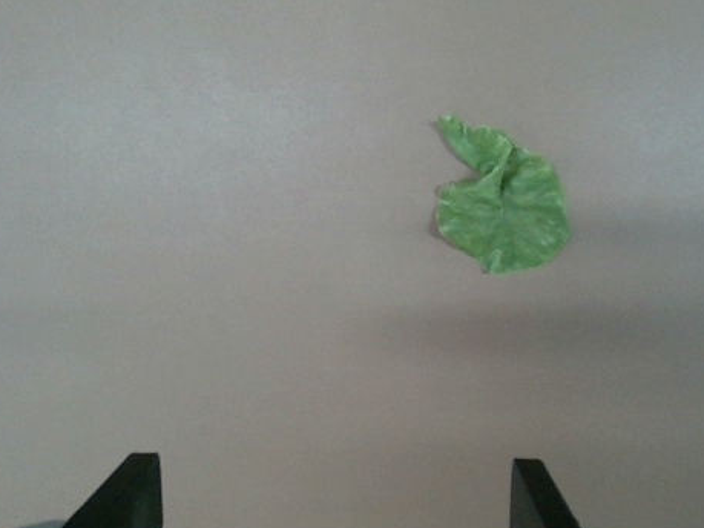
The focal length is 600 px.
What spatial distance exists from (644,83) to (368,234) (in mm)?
266

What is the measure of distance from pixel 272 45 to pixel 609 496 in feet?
1.664

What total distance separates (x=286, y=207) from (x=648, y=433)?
387 mm

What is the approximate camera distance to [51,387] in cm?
55.9

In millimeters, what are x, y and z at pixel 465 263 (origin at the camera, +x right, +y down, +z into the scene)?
(100, -1, 520)

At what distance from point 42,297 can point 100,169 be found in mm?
129

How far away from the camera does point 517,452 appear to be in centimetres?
54.2

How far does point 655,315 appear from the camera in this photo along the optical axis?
0.516 metres

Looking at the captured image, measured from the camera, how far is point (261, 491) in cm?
56.2

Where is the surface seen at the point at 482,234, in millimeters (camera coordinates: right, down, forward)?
(112, -26, 507)

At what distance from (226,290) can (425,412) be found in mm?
211

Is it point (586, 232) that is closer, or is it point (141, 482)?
point (141, 482)

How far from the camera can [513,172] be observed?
1.640 feet

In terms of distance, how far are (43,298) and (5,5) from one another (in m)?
0.253

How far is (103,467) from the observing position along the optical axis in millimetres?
568

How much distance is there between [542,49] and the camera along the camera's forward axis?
490 millimetres

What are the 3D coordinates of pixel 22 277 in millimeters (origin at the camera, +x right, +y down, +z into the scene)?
(-297, 12, 545)

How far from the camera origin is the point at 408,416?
54.3 centimetres

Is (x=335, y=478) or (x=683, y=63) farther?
(x=335, y=478)

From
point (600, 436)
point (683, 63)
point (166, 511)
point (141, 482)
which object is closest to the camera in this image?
point (141, 482)

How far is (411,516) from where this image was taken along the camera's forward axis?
0.557m

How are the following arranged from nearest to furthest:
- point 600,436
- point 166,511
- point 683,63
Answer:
point 683,63, point 600,436, point 166,511
